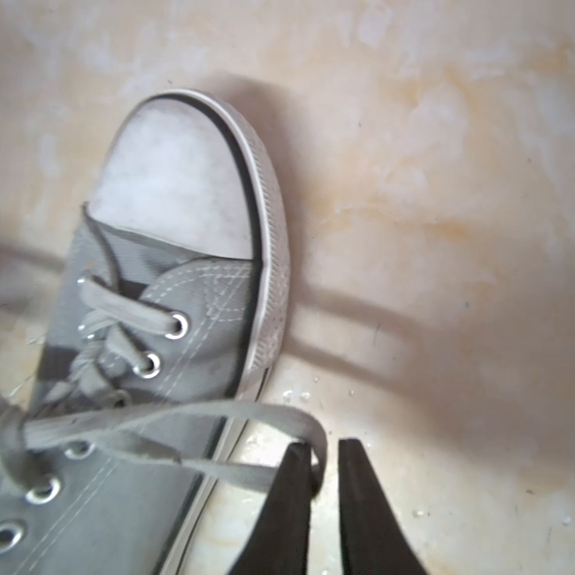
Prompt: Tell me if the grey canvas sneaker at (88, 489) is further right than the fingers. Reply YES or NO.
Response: NO.

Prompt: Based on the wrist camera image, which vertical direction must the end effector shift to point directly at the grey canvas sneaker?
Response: Down.

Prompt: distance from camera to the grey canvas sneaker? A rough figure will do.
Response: 11 cm.

